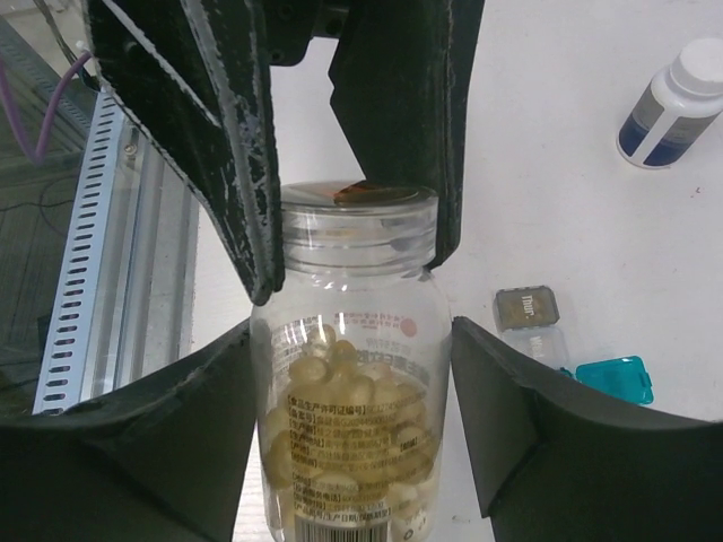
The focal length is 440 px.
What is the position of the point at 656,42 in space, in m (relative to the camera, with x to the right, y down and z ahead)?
(0.272, -0.215, 0.403)

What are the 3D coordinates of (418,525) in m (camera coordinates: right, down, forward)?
(0.014, 0.065, 0.113)

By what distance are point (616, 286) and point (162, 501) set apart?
33.4cm

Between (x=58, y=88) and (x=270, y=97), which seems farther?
(x=58, y=88)

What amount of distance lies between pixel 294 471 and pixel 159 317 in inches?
11.67

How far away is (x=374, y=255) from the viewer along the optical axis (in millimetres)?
90

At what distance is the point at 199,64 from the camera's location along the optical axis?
8.7 cm

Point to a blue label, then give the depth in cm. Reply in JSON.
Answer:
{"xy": [678, 139], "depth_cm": 31.9}

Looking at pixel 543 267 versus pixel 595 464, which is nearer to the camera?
pixel 595 464

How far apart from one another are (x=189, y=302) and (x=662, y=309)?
359mm

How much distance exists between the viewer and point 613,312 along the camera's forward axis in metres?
0.314

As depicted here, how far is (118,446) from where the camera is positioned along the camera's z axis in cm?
5.8

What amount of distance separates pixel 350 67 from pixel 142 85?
5.7 cm

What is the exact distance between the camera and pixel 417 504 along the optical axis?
11.0cm

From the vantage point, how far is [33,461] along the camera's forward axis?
48mm

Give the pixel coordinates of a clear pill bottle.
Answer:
(350,418)

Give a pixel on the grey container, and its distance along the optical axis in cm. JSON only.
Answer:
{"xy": [526, 305], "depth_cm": 30.1}

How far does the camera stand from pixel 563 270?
0.330 meters

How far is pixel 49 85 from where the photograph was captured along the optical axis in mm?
861

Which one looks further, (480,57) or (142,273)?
(480,57)
